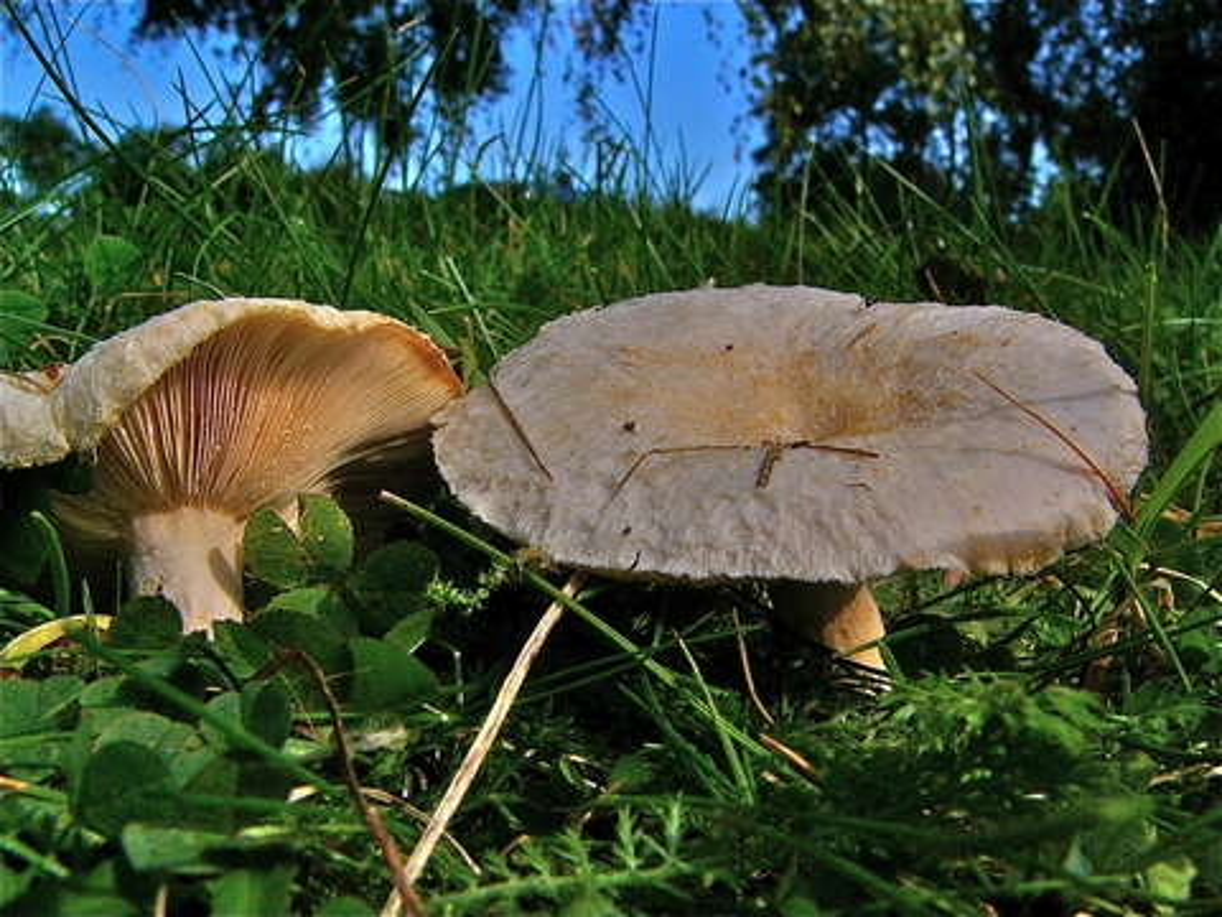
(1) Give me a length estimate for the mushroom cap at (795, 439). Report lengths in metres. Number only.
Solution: 0.094
